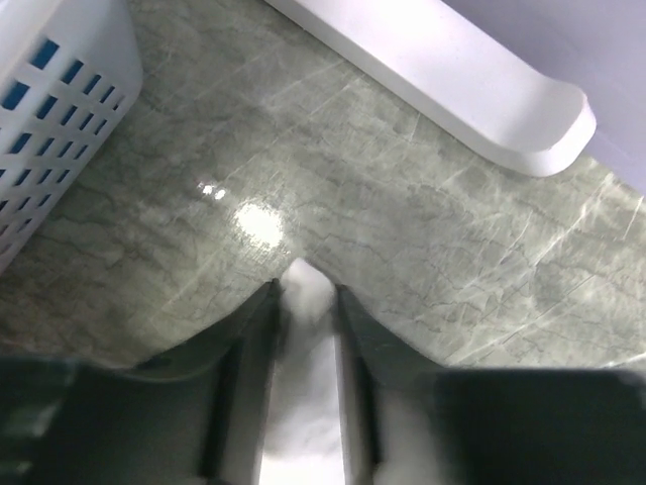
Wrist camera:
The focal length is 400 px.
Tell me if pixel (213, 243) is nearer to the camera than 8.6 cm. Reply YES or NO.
NO.

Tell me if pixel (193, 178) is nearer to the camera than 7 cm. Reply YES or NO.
NO.

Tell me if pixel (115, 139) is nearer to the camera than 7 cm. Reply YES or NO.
NO.

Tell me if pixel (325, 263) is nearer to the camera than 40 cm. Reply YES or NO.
YES.

